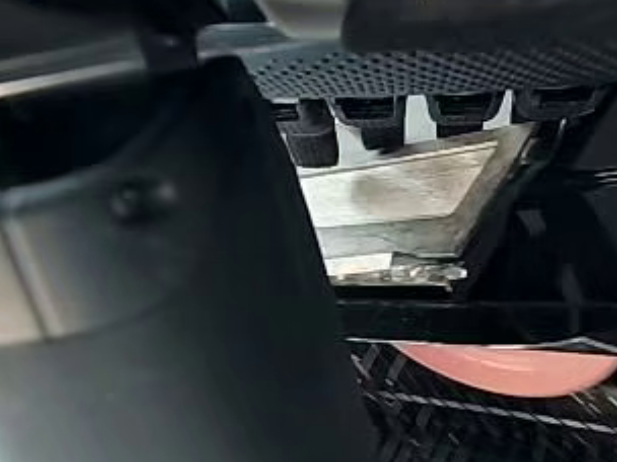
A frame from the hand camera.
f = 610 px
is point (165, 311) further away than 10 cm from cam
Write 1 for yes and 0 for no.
0
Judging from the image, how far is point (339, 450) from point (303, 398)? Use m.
0.009
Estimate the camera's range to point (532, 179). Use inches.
7.2
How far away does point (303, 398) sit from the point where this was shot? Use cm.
6.2
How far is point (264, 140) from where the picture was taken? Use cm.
6.2
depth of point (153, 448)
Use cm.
5.6
